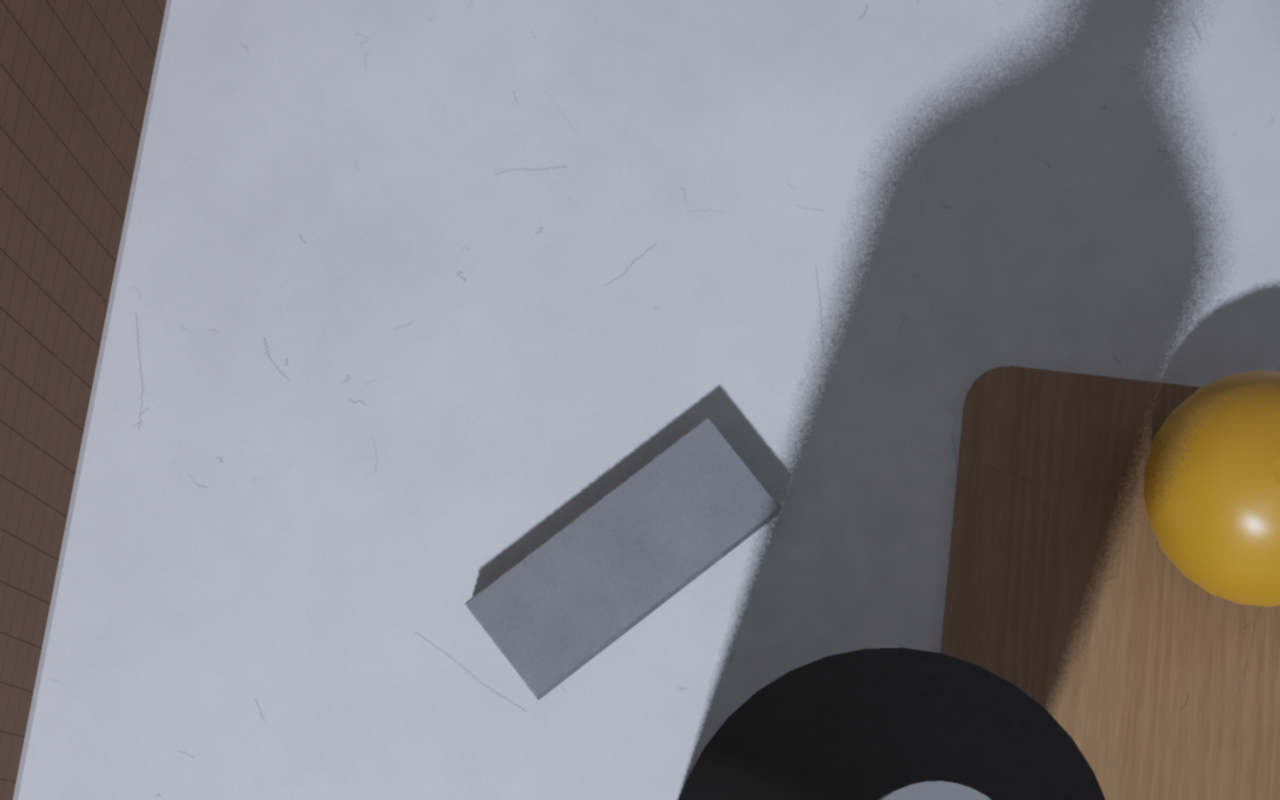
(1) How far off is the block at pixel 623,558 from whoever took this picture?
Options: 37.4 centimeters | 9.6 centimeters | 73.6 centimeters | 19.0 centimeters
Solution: 73.6 centimeters
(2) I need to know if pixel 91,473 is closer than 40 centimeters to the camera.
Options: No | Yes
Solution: No
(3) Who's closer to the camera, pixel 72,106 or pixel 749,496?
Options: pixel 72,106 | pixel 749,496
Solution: pixel 749,496
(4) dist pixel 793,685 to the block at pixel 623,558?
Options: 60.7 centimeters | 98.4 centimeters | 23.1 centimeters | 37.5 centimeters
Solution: 23.1 centimeters
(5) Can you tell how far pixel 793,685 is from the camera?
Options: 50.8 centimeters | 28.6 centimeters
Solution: 50.8 centimeters
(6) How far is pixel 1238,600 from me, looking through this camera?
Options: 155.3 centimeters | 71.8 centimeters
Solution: 71.8 centimeters
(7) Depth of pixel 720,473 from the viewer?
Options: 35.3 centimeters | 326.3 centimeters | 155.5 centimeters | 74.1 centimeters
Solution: 74.1 centimeters
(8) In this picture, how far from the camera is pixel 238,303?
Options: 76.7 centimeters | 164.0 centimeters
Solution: 76.7 centimeters
